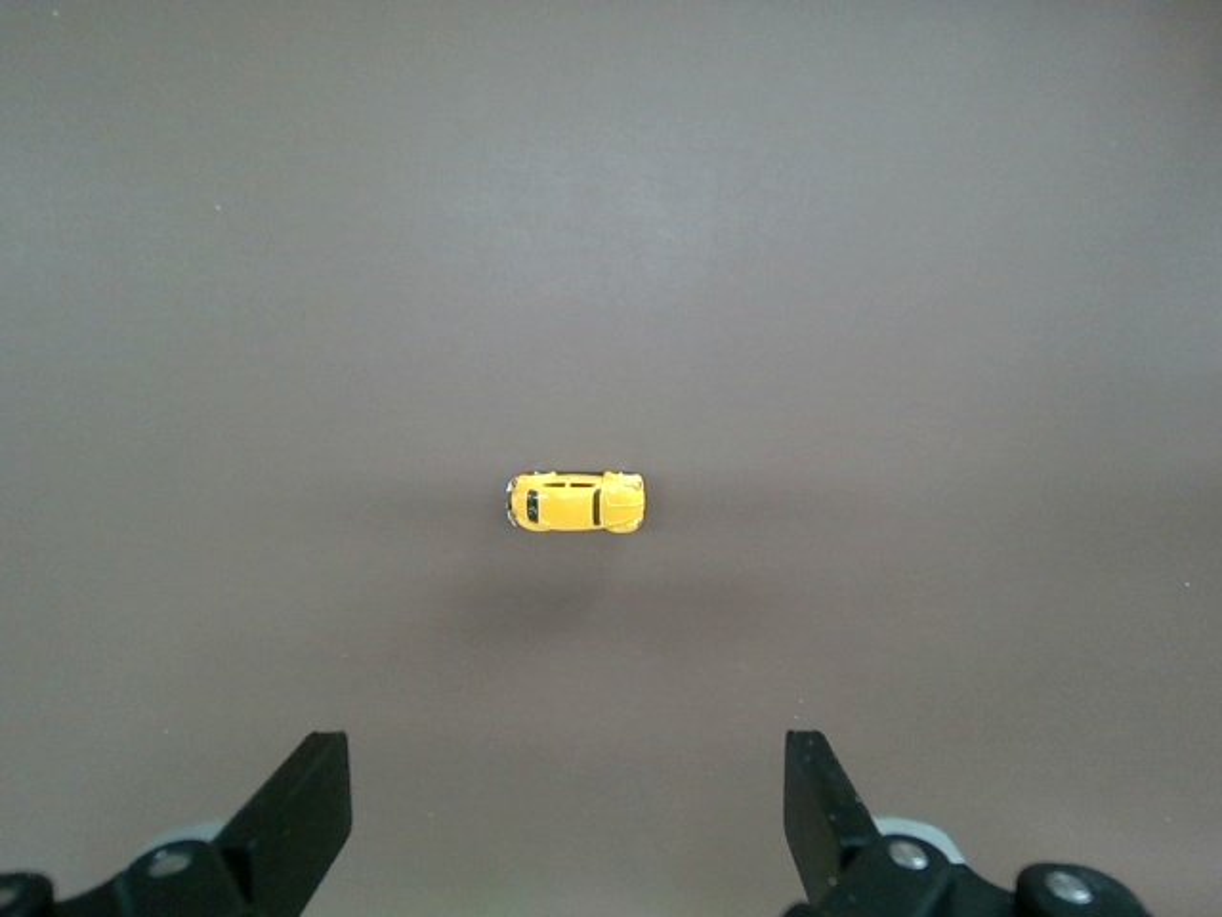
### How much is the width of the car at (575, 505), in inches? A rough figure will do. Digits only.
2

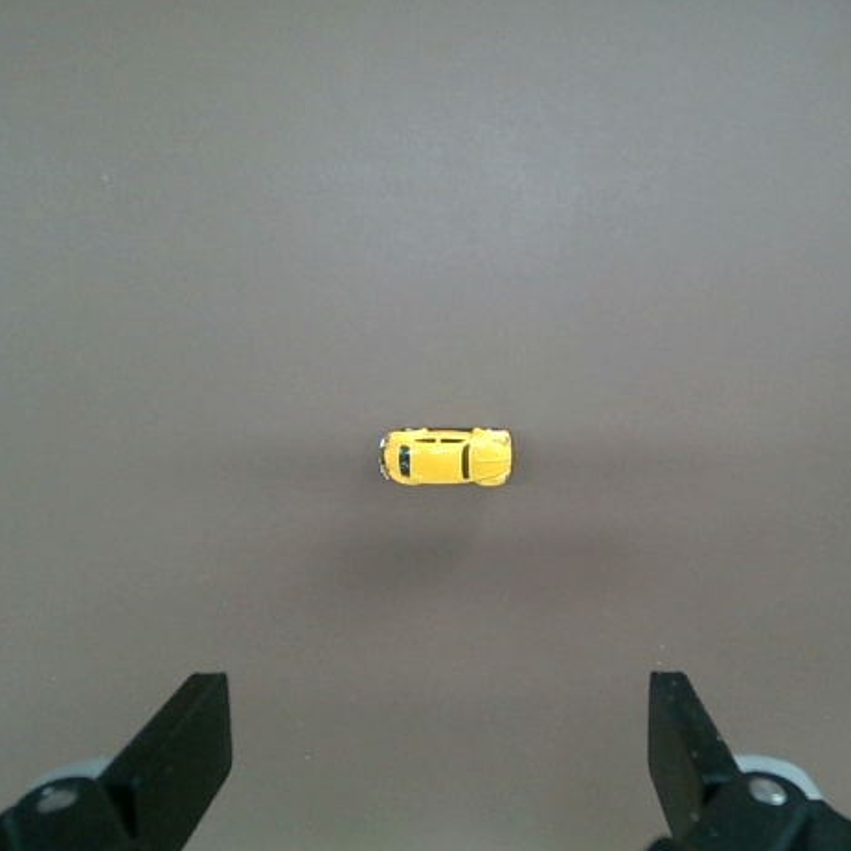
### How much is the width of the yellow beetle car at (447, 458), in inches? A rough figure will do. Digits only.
2

